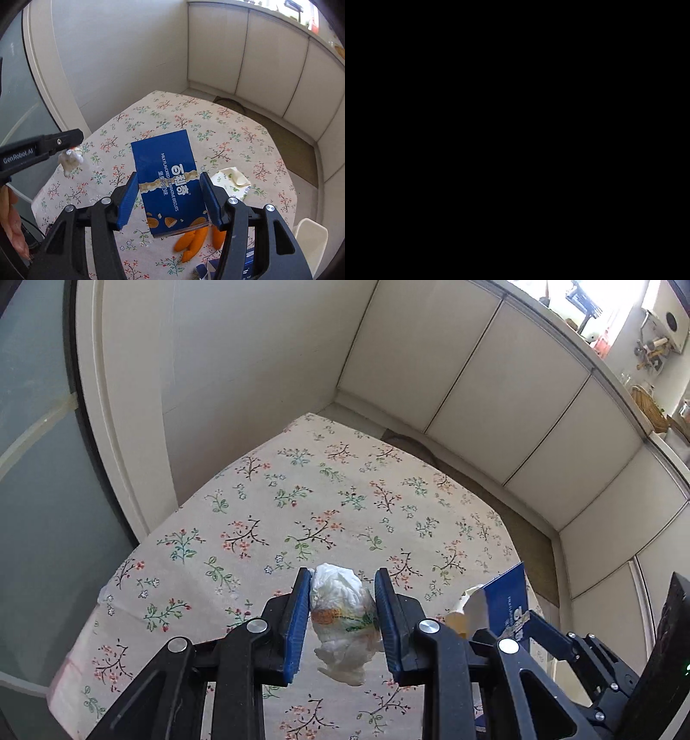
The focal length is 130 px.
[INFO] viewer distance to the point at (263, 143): 0.322 m
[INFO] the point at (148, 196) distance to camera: 0.107 m
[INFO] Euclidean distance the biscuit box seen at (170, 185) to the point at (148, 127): 0.276 m
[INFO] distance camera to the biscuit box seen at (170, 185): 0.110 m
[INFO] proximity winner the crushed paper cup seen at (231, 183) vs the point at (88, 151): the crushed paper cup seen at (231, 183)
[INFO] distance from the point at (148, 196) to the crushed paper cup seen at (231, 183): 0.191 m
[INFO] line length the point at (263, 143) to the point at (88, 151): 0.502 m
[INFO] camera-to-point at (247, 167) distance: 0.279 m
